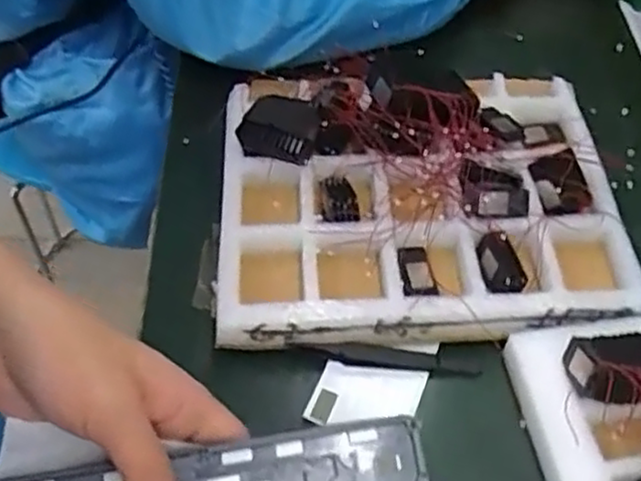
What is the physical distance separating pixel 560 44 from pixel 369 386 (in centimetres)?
36.0

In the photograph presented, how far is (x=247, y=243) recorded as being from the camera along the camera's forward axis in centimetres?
43.6

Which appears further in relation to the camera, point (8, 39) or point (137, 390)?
point (8, 39)

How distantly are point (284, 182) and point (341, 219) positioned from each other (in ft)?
0.203

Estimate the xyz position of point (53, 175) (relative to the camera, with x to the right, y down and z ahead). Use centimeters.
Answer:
(-29.2, -7.2, 79.7)

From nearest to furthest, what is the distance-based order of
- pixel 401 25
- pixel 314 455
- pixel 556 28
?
pixel 314 455 < pixel 401 25 < pixel 556 28

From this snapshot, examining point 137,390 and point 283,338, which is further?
point 283,338

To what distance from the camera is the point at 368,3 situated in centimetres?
53.7

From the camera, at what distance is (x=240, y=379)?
44.7cm

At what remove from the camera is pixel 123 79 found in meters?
0.657

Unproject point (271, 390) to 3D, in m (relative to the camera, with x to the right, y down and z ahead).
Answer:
(-0.031, 0.093, 0.446)

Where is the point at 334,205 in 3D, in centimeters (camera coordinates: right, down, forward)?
(0.9, -2.2, 43.6)

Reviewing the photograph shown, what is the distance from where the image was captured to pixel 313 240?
420 mm

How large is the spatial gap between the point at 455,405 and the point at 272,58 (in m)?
0.283

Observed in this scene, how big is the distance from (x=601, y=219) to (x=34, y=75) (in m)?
0.534

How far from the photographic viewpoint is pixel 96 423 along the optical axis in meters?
0.312

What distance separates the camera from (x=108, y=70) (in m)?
0.657

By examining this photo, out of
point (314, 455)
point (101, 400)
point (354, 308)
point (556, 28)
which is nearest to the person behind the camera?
point (101, 400)

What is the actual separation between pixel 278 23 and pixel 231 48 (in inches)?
1.55

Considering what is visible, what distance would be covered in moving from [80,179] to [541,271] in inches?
20.49

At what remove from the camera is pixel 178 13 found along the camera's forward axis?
0.508m

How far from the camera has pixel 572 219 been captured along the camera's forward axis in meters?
0.443

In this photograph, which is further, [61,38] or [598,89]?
[61,38]
